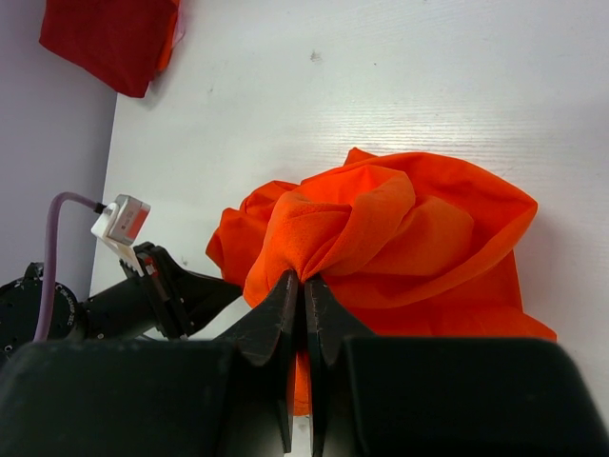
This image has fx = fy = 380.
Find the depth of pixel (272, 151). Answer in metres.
0.50 metres
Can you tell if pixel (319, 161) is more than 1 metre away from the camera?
no
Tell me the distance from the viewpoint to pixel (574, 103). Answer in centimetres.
31 centimetres
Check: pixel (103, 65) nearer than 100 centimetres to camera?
yes
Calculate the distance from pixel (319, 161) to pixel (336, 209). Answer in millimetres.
304 millimetres
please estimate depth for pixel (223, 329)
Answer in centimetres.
9 centimetres
